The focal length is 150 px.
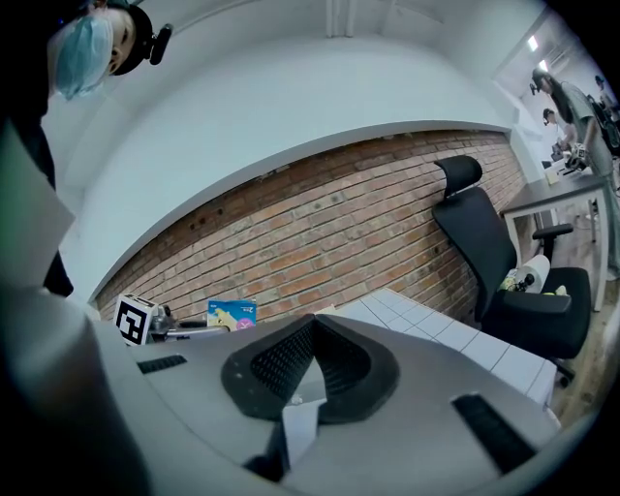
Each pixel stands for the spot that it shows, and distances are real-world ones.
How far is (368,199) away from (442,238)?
0.449 metres

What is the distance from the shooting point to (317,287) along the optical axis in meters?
0.621

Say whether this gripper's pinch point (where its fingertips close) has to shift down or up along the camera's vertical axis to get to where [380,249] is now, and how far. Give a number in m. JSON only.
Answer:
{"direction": "up", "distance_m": 0.035}

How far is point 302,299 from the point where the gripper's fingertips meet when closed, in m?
0.547

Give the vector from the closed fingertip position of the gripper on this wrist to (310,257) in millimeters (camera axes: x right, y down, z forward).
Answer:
(1, -2, 524)

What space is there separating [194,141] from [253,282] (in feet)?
2.596

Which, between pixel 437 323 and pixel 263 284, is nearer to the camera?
pixel 437 323

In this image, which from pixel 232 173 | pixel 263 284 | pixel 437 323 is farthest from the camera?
pixel 263 284

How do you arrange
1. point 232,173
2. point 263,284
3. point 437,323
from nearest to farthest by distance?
1. point 437,323
2. point 232,173
3. point 263,284

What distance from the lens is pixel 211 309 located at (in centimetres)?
21.5

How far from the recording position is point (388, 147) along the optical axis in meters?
0.652

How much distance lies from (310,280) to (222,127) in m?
0.863

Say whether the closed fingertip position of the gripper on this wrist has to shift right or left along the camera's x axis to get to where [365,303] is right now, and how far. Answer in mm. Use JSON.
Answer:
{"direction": "right", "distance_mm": 222}

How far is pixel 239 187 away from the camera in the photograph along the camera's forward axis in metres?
0.666

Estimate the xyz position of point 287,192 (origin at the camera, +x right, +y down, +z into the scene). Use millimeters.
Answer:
(-115, -248, 655)

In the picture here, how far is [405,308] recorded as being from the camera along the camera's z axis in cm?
37.7

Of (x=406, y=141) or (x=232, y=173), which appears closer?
(x=232, y=173)

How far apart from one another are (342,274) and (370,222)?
10.50 inches

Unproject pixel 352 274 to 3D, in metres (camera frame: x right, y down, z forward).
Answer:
(0.175, 0.127, 0.619)

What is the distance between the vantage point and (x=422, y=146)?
0.647m

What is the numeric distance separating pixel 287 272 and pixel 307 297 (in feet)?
0.466

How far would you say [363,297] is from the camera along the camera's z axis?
60.6 cm

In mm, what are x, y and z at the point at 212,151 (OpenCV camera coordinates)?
(-460, -436, 534)

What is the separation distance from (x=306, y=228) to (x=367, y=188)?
0.346 m

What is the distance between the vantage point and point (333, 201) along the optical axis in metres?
0.644

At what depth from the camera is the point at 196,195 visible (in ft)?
1.746
